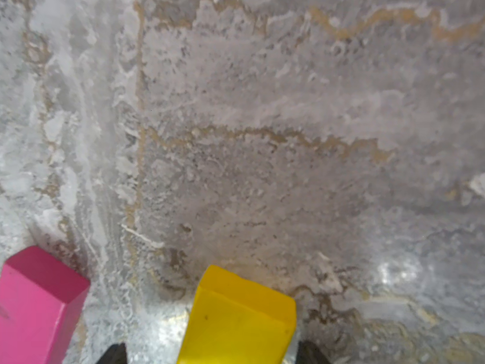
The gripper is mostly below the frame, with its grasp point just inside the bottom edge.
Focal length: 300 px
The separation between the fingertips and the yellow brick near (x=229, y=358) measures 0.5 cm.
